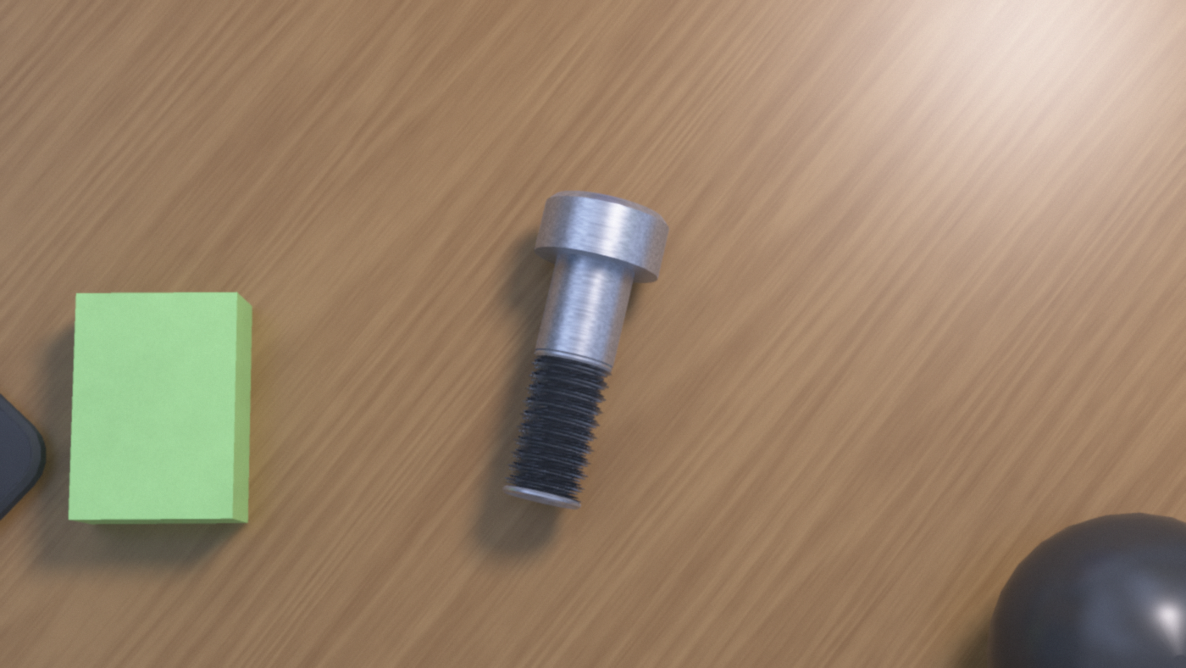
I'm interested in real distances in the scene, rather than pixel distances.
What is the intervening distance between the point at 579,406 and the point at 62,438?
0.130 m

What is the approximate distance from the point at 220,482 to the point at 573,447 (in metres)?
0.084

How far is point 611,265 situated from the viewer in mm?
458

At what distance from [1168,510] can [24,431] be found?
0.282m

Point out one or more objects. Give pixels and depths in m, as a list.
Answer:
- bolt (579,333): 0.455 m

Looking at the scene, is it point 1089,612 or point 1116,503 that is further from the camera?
point 1116,503

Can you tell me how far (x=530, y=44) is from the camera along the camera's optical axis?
49.2 centimetres

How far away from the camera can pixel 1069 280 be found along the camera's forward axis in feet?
1.583

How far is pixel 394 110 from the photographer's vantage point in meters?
0.489

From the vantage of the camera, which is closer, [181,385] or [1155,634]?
[1155,634]

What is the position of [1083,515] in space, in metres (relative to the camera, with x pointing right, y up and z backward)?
(0.121, -0.045, -0.474)

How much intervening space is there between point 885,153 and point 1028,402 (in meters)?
0.072

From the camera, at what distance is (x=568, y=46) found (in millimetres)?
491

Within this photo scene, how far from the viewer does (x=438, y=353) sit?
1.573 feet

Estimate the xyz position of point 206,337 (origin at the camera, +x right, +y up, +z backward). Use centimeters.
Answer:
(-9.3, -0.1, -45.9)

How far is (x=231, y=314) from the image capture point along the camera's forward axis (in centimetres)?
46.0

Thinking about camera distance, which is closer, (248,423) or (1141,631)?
(1141,631)

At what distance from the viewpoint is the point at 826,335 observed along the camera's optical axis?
1.576 feet
